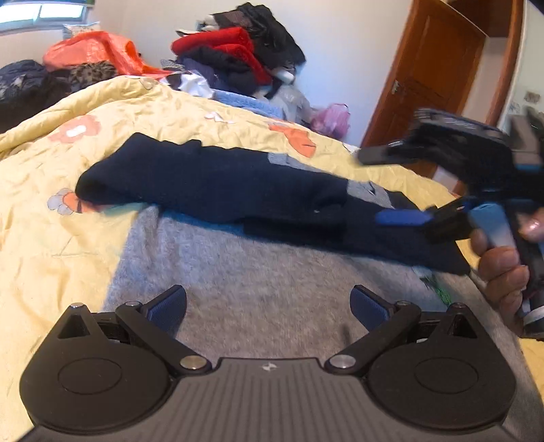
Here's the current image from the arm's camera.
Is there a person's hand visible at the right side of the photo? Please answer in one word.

Yes

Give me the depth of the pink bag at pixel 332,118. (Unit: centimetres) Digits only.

182.1

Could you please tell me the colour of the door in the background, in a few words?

Reddish brown

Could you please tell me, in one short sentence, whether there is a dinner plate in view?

No, there is no dinner plate in view.

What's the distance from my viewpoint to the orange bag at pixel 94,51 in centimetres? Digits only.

49.8

